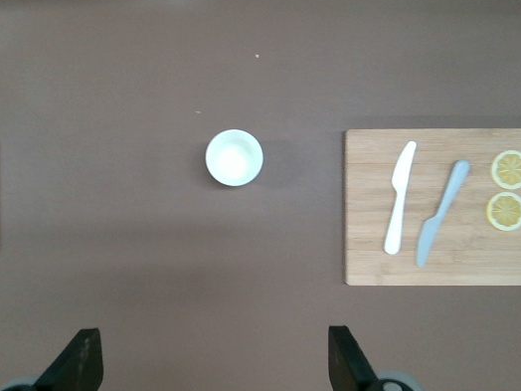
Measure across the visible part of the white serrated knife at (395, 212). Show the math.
Physical span ~ 16.7 cm
Endpoints: (389, 253), (407, 144)
Span in pixels = sqrt((407 - 389)**2 + (253 - 144)**2) = 110 px
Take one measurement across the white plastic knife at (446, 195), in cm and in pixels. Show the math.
Physical span ~ 16.6 cm
Endpoints: (416, 260), (463, 160)
Span in pixels = sqrt((463 - 416)**2 + (260 - 160)**2) = 110 px
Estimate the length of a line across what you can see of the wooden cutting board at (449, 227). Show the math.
Physical span ~ 23.4 cm
Endpoints: (449, 129), (449, 284)
Span in pixels = 284 - 129 = 155 px
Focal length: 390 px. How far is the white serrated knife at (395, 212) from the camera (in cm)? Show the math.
Distance = focal length * physical span / span in pixels = 390 * 16.7 / 110 = 59.2 cm
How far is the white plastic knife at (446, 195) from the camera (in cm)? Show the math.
Distance = focal length * physical span / span in pixels = 390 * 16.6 / 110 = 58.9 cm
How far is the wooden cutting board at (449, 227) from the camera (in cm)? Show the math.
Distance = focal length * physical span / span in pixels = 390 * 23.4 / 155 = 58.9 cm
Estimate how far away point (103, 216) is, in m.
0.609
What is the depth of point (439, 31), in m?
0.591
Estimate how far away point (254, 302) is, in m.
0.602
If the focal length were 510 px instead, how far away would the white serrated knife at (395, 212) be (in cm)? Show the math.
Distance = focal length * physical span / span in pixels = 510 * 16.7 / 110 = 77.4 cm
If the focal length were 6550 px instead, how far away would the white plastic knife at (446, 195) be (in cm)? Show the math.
Distance = focal length * physical span / span in pixels = 6550 * 16.6 / 110 = 988.5 cm
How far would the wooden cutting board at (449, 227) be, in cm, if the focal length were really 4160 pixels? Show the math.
Distance = focal length * physical span / span in pixels = 4160 * 23.4 / 155 = 628.0 cm
